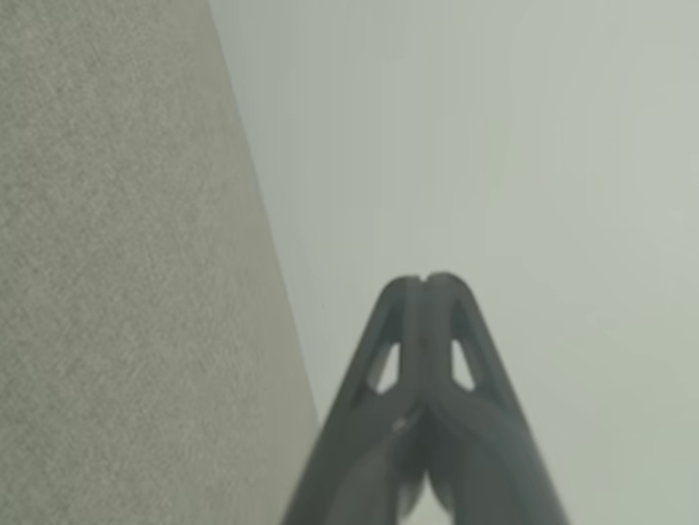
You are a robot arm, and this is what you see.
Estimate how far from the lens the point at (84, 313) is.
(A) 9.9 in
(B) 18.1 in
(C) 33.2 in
(A) 9.9 in
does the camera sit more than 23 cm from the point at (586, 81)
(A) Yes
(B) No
(A) Yes
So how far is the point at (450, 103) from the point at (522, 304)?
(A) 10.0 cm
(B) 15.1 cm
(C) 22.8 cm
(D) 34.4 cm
(C) 22.8 cm
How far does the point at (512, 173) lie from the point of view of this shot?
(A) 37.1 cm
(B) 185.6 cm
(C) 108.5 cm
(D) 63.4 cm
(D) 63.4 cm
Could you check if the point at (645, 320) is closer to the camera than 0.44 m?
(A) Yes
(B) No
(B) No
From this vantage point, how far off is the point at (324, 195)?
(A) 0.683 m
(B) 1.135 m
(A) 0.683 m
